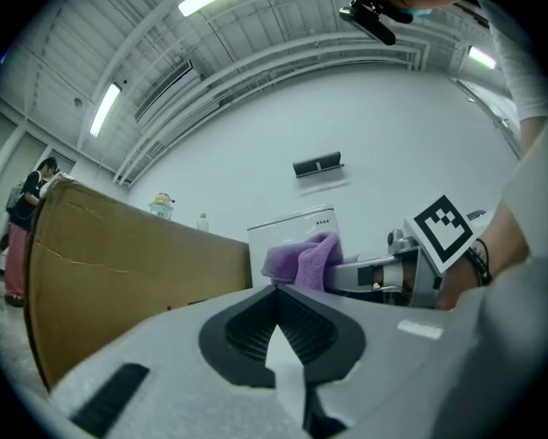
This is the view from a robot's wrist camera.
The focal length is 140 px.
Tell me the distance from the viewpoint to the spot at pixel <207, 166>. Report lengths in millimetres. 1268 mm
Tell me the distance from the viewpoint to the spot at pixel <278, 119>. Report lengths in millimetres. 1123 mm
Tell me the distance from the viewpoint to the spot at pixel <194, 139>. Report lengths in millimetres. 1656 mm
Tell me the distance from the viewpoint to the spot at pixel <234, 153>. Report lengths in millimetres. 1178 mm
